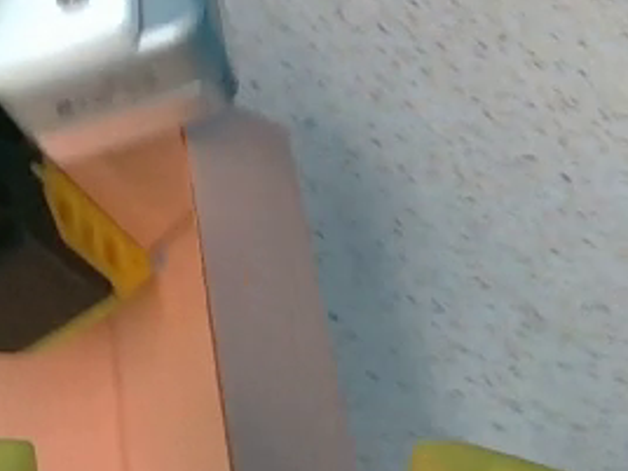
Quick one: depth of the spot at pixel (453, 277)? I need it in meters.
0.369 metres.

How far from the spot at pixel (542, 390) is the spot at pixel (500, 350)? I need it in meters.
0.021 metres.

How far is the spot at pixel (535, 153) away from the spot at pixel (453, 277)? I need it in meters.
0.080 metres.

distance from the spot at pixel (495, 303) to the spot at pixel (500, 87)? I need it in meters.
0.105 metres.

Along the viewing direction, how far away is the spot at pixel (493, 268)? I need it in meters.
0.379 metres.

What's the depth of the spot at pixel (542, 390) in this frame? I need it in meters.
0.366 metres.

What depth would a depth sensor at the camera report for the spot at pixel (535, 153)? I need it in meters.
0.413 metres.

